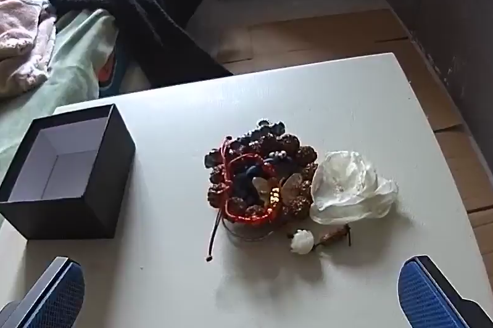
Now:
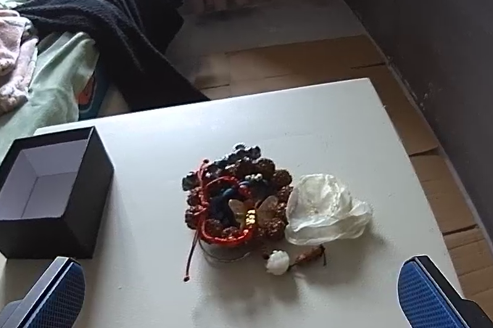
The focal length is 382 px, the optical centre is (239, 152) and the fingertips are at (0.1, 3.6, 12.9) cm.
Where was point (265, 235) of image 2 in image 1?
[290, 213]
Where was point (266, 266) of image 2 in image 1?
[290, 246]
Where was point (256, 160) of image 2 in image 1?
[280, 136]
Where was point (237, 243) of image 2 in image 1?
[261, 222]
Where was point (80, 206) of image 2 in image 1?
[101, 186]
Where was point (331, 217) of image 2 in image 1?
[357, 195]
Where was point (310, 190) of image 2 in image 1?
[335, 168]
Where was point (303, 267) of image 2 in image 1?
[328, 247]
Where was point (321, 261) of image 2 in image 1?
[346, 241]
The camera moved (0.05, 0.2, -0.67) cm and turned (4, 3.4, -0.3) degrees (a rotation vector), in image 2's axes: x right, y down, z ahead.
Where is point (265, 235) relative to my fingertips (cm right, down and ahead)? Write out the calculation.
In image 1: (290, 213)
Lens distortion: small
Without the rotation = (290, 213) rotated by (-4, -3.4, 0.3) degrees = (267, 240)
Shift in y = 240 - 235 = 5 px, too small to triangulate
Estimated depth ≈ 28.5 cm
Right of the camera = (x - centre x) × depth / focal length = (265 - 239) × 28.5 / 382 = 1.9 cm
Down from the camera = (y - centre y) × depth / focal length = (235 - 152) × 28.5 / 382 = 6.2 cm
From the fingertips = (right, down, depth) - fingertips = (1.9, 6.2, 28.5) - (0.1, 3.6, 12.9) = (1.8, 2.6, 15.6) cm
Is that point where the fingertips would close? no
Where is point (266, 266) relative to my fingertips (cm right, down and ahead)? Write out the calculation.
In image 1: (290, 246)
Lens distortion: small
Without the rotation = (290, 246) rotated by (-4, -3.4, 0.3) degrees = (267, 274)
Shift in y = 274 - 266 = 8 px, too small to triangulate
Estimated depth ≈ 26.6 cm
Right of the camera ≈ 1.9 cm
Down from the camera ≈ 8.3 cm
From the fingertips = (right, down, depth) - fingertips = (1.9, 8.3, 26.6) - (0.1, 3.6, 12.9) = (1.8, 4.7, 13.7) cm
Is that point where the fingertips would close? no
